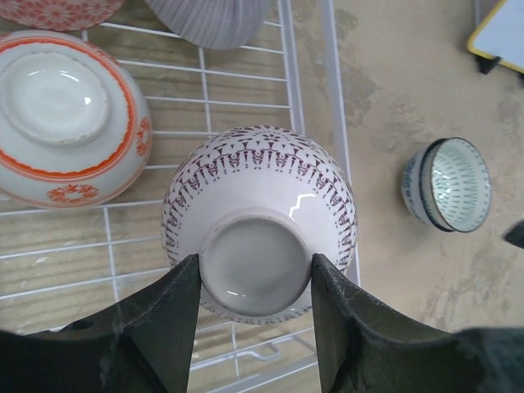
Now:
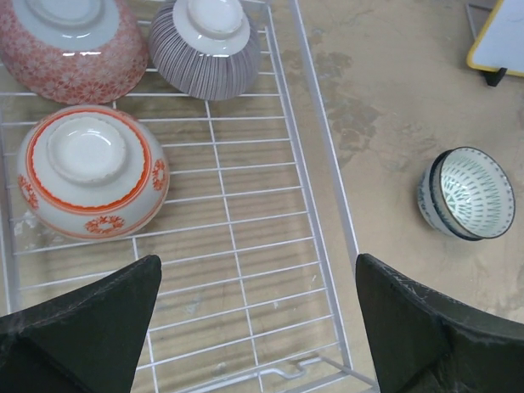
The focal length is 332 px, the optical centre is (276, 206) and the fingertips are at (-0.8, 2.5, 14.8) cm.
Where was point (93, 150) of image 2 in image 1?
[64, 101]
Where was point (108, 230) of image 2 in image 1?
[76, 200]
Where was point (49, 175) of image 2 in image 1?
[3, 128]
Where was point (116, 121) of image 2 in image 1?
[94, 63]
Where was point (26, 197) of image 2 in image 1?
out of view
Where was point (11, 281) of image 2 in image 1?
out of view
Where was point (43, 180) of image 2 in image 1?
out of view
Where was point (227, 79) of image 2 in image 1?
[230, 25]
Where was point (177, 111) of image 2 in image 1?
[160, 53]
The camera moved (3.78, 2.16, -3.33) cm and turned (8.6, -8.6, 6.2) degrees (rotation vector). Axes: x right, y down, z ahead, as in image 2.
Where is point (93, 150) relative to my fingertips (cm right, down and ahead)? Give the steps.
Match in image 1: (64, 101)
Lens distortion: small
With the camera's turn undone = (64, 101) rotated by (-8.6, 8.6, -6.2) degrees = (127, 178)
Disparity in x = 127 − 93 = 34 px
Pixels from centre = 127 − 276 = -149 px
Depth = (focal length × move right − pixels from centre × move ahead) / disparity = (332 × 3.78 − (-149) × (-3.33)) / 34 = (1254.96 − 496.17) / 34 = 758.79 / 34 = 22.3 cm
Right of the camera ≈ -12.5 cm
Down from the camera ≈ -3.8 cm
Offset = (right, down, depth) − fingertips = (-12.5, -3.8, 22.3) − (-0.8, 2.5, 14.8) = (-11.7, -6.3, 7.5) cm
Between the fingers? no
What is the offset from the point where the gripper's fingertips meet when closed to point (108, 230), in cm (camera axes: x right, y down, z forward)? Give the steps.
Match in image 1: (76, 200)
Lens distortion: small
With the camera's turn undone = (76, 200) rotated by (-8.6, 8.6, -6.2) degrees = (140, 267)
Disparity in y = 267 − 230 = 37 px
Pixels from centre = 267 − 206 = 61 px
Depth = (focal length × move down − pixels from centre × move ahead) / disparity = (332 × 2.16 − 61 × (-3.33)) / 37 = (717.12 − (-203.13)) / 37 = 920.25 / 37 = 24.9 cm
Right of the camera = (x − centre x) × depth / focal length = (108 − 276) × 24.9 / 332 = -12.6 cm
Down from the camera = (y − centre y) × depth / focal length = (230 − 206) × 24.9 / 332 = 1.8 cm
Offset = (right, down, depth) − fingertips = (-12.6, 1.8, 24.9) − (-0.8, 2.5, 14.8) = (-11.8, -0.7, 10.1) cm
Between the fingers? no
